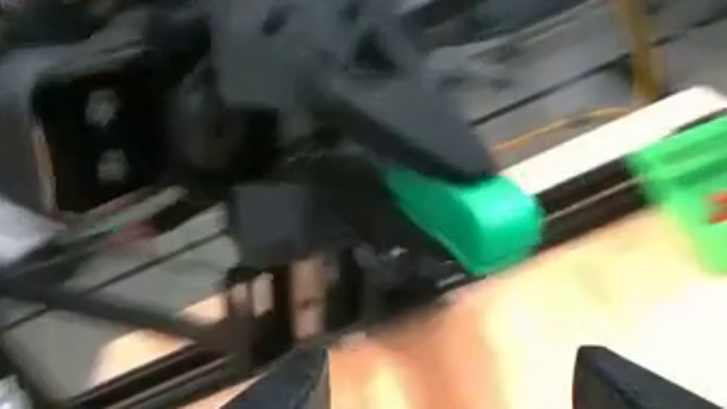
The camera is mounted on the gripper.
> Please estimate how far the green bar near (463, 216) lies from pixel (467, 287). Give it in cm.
About 51.9 centimeters.
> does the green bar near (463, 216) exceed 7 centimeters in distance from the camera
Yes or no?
Yes.
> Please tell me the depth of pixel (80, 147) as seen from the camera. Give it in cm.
About 19.7 centimeters.
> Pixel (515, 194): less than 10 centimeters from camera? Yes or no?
No.
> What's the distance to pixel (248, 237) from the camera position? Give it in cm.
About 20.6 centimeters.
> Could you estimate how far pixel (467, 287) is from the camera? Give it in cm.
About 66.1 centimeters.
